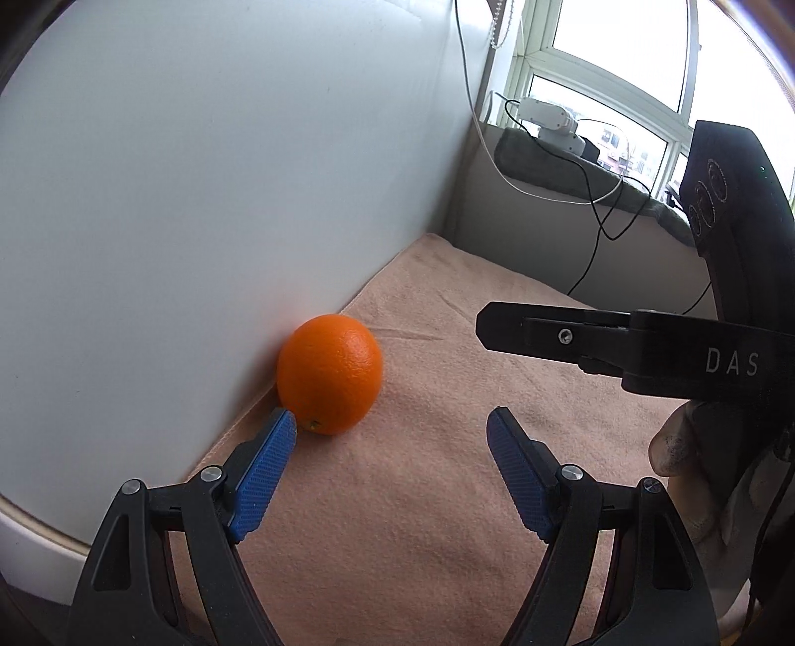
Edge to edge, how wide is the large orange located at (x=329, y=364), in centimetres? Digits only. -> 6.1
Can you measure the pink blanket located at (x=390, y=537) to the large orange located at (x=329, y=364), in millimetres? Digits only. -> 100
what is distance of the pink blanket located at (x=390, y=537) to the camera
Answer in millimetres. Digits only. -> 136
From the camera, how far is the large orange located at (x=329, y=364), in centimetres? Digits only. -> 15.8
